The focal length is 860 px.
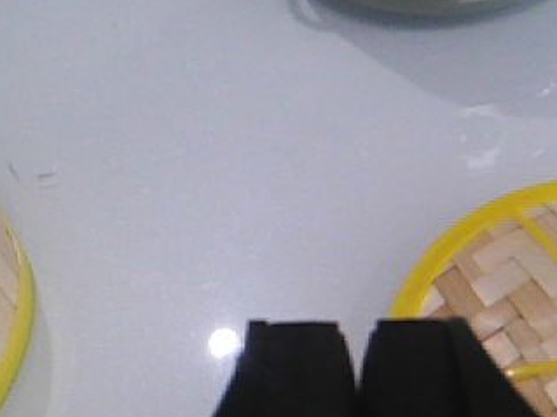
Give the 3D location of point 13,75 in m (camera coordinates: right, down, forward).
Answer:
(-0.178, -0.090, 0.595)

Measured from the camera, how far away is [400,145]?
0.498 meters

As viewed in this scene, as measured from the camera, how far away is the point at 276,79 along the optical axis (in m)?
0.550

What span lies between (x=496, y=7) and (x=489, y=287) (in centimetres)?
23.6

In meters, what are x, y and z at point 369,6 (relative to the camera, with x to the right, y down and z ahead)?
(0.062, -0.138, 0.577)

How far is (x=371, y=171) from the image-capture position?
49.0cm

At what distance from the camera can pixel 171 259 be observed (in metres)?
0.477

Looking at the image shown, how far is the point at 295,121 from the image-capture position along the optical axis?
52.4 cm

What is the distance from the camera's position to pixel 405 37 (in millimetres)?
552

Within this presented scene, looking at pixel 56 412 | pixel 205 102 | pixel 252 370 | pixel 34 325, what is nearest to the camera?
pixel 252 370

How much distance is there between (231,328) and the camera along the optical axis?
1.454ft

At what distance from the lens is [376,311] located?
43.4 cm

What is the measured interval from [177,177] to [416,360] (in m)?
0.416

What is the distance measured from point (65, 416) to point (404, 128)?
0.789 feet

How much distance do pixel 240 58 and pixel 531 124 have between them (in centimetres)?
19.7

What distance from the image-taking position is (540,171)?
46.8 centimetres

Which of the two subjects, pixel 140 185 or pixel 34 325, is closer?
pixel 34 325

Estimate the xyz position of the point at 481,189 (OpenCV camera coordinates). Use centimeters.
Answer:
(11.2, -1.0, 46.8)

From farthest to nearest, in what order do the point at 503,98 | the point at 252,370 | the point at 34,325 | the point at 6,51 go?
the point at 6,51 > the point at 503,98 > the point at 34,325 > the point at 252,370

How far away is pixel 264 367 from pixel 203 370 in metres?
0.335

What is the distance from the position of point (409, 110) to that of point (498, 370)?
42.5cm

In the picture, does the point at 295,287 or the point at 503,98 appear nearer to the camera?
the point at 295,287

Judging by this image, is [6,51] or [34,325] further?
[6,51]
